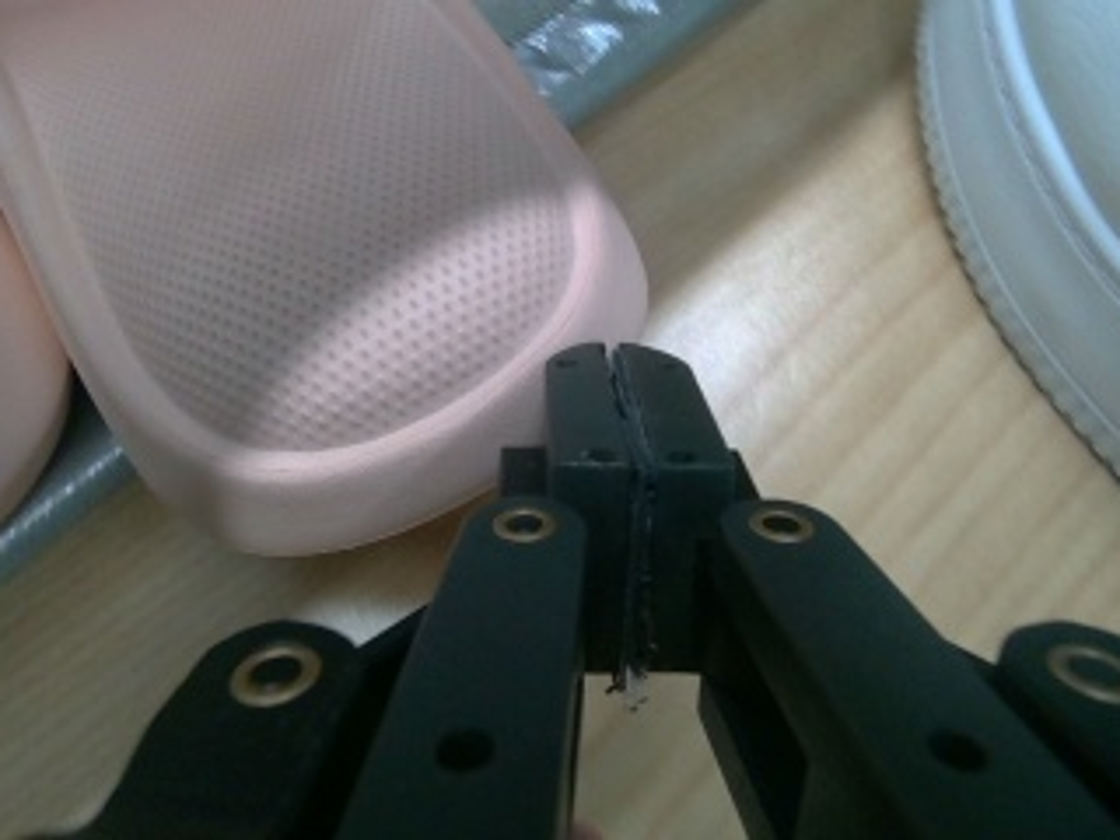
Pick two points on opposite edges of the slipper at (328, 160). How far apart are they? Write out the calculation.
Actual size ≈ 8.0 cm
Opposite edges: (55, 315), (509, 59)
Size in pixels = sqrt((509 - 55)^2 + (315 - 59)^2) = 521 px
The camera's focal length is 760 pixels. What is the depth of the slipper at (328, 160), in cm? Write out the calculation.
Distance from the camera = focal length * actual size / size in pixels = 760 * 8.0 / 521 = 11.7 cm
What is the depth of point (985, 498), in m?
0.137
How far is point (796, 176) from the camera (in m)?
0.165
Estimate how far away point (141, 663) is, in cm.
12.7
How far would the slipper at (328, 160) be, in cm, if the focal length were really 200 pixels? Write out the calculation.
Distance from the camera = focal length * actual size / size in pixels = 200 * 8.0 / 521 = 3.1 cm
